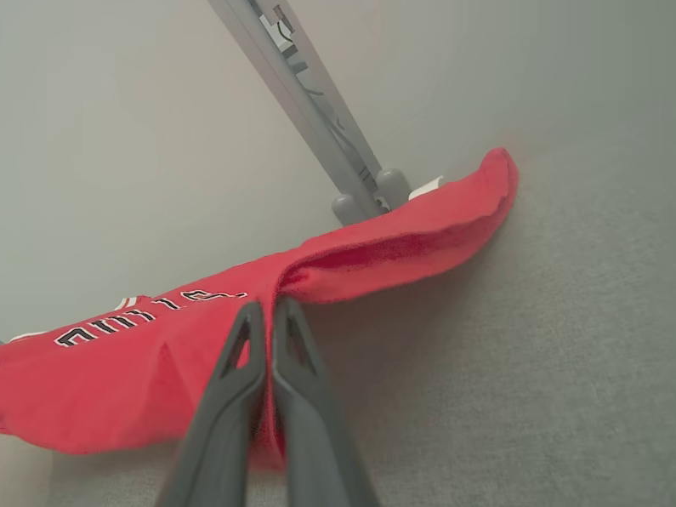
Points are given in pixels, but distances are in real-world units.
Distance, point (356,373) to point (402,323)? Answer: 4.3cm
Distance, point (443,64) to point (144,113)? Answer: 39.7cm
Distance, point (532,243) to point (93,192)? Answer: 65.1cm
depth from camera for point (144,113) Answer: 57.0cm
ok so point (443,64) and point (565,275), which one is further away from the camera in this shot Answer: point (443,64)
